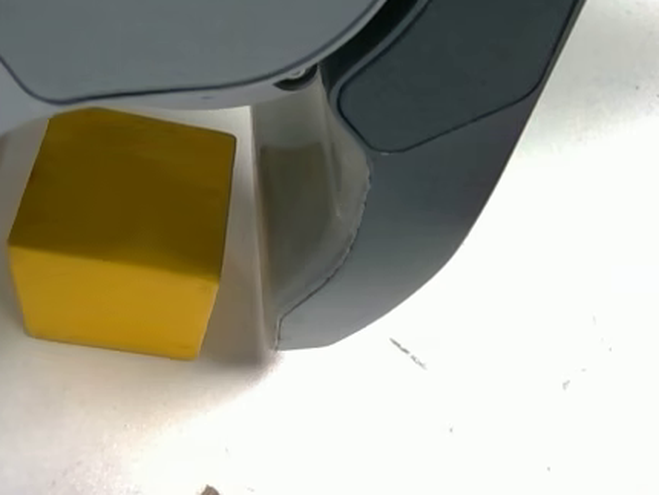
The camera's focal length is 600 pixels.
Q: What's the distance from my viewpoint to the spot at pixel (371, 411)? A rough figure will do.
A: Approximately 0.15 m
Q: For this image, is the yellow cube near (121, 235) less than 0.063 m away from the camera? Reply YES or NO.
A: NO
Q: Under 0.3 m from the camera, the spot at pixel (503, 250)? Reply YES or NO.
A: YES
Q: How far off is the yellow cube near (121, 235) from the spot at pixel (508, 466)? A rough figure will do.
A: Approximately 0.11 m
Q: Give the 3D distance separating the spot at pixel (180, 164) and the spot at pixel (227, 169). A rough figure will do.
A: Approximately 0.01 m
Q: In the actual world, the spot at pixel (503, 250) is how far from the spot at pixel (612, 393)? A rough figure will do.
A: Approximately 0.05 m
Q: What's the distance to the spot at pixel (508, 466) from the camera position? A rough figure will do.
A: Approximately 0.16 m
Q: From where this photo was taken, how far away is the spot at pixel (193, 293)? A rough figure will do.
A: Approximately 0.12 m
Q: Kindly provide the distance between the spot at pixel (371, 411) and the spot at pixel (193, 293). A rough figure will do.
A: Approximately 0.06 m
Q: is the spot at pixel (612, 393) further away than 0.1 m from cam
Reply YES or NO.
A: YES
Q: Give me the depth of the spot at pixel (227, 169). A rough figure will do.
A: Approximately 0.13 m
